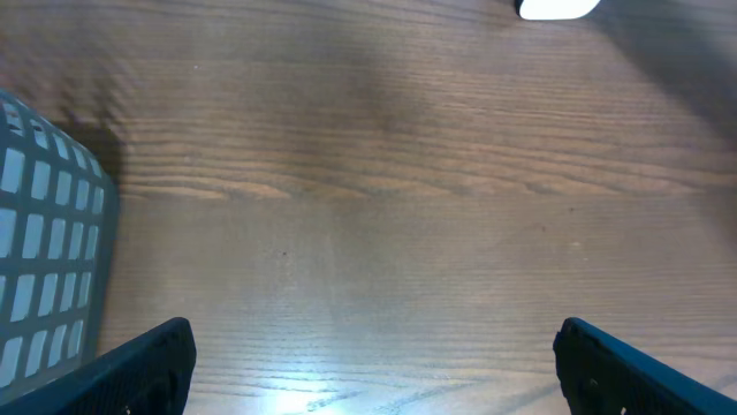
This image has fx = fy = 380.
Still short of the grey basket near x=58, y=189 after the jaws advance 0.1 m straight ahead? Answer: yes
Relative to my fingertips, how far to the side is the grey basket? Answer: 0.210 m to the left
